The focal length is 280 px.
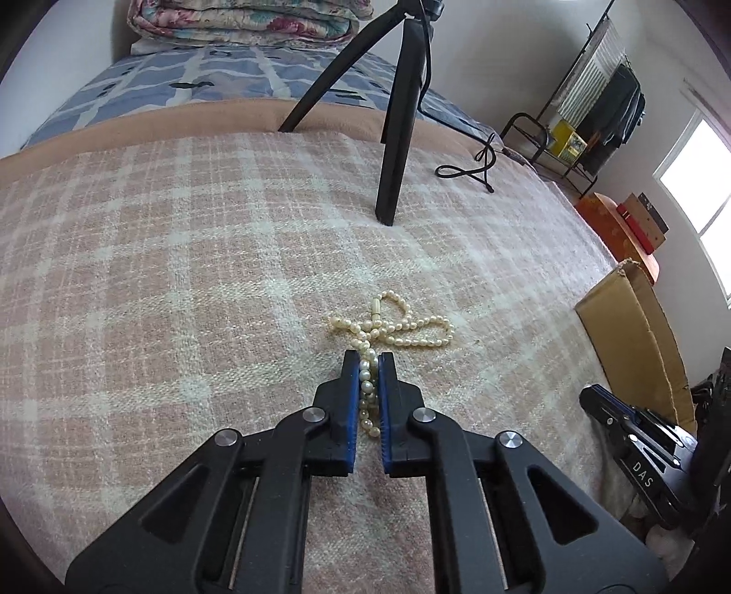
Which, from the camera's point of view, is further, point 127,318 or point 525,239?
point 525,239

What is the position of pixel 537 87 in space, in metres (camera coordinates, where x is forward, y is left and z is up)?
(1.469, -1.338, 1.566)

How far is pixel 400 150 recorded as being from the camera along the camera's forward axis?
178 millimetres

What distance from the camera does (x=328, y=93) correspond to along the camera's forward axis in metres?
0.37

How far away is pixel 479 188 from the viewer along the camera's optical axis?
0.942 ft

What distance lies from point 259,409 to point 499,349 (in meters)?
0.14

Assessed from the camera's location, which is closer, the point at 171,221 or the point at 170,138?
the point at 171,221

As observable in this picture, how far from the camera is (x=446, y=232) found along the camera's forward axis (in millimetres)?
207

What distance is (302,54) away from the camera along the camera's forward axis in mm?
562

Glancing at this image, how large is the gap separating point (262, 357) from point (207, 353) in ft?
0.08

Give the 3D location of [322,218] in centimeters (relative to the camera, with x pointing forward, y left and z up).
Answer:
(16.9, 2.8, 4.3)

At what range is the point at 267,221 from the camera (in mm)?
152

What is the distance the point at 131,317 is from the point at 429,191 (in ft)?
0.78

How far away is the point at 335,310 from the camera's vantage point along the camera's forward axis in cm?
13.5

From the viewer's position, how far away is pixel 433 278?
17.3 centimetres

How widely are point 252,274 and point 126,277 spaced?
6.8 centimetres

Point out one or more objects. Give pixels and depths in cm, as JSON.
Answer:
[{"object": "pink-and-white plaid blanket", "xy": [182, 283], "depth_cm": 11.2}]

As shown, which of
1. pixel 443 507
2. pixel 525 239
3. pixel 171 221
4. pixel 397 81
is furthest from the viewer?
pixel 525 239
